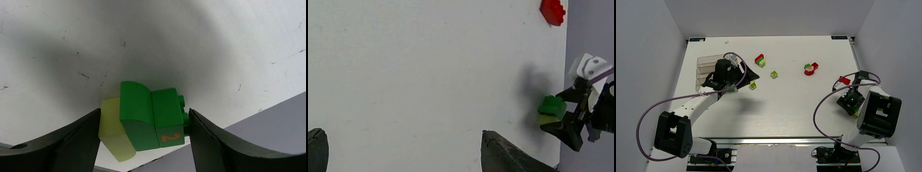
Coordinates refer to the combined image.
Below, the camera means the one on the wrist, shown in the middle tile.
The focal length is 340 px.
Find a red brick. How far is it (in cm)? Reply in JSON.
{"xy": [552, 8], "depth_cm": 57.7}
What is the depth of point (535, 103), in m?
0.614
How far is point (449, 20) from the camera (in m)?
0.403
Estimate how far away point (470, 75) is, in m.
0.451
